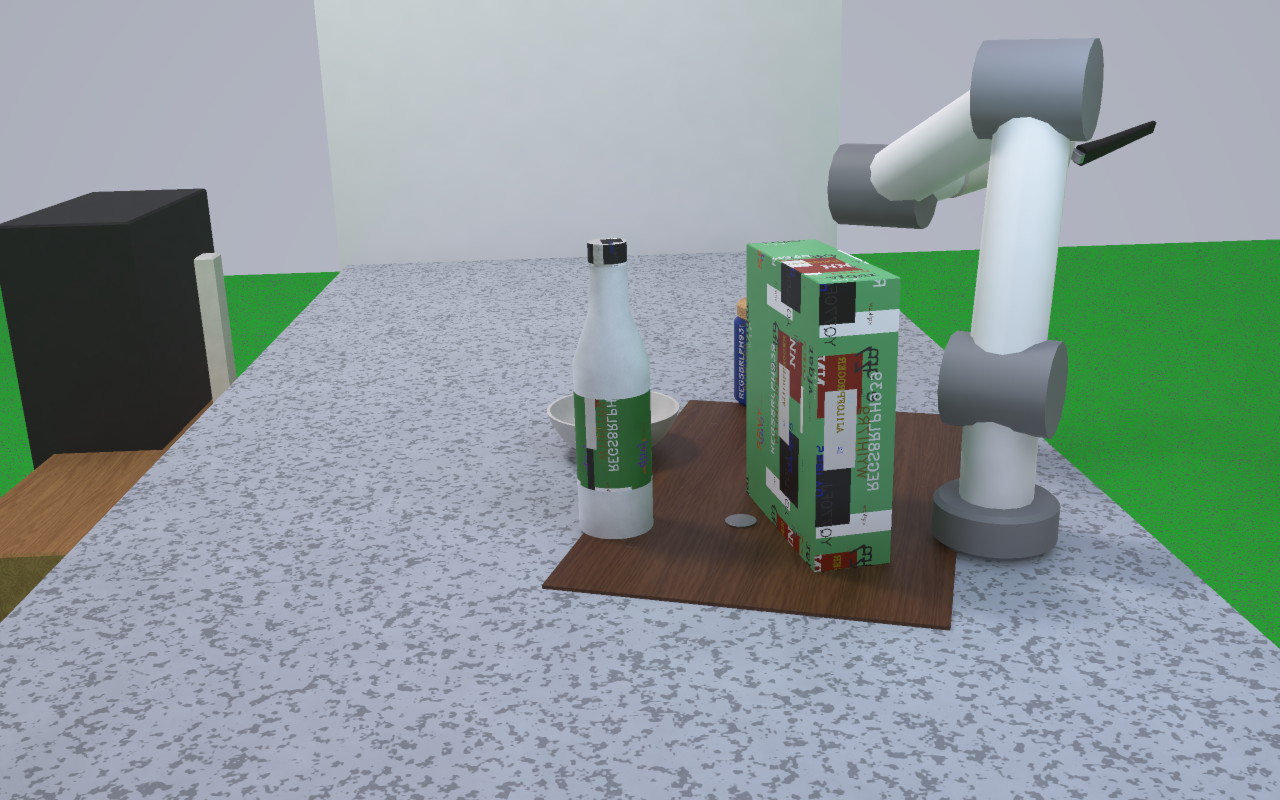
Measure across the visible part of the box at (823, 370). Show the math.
Real size ≈ 25.1 cm
Endpoints: (823, 243), (823, 570)
Size in the image = 570 − 243 = 327 px
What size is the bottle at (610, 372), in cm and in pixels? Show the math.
Real size ≈ 23.5 cm
Endpoints: (607, 238), (615, 538)
Size in the image = √((615 − 607)² + (538 − 238)²) = 300 px
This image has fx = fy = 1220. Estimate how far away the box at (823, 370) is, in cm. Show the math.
Distance from the camera = focal length × real size / size in the image = 1220 × 25.1 / 327 = 93.6 cm
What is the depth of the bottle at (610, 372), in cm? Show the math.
Distance from the camera = focal length × real size / size in the image = 1220 × 23.5 / 300 = 95.6 cm
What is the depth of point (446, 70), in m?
2.046
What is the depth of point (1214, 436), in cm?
308.1
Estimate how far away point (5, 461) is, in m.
3.137
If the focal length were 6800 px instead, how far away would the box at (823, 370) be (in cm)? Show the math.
Distance from the camera = focal length × real size / size in the image = 6800 × 25.1 / 327 = 522.0 cm
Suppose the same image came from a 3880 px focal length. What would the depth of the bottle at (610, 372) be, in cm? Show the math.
Distance from the camera = focal length × real size / size in the image = 3880 × 23.5 / 300 = 303.9 cm
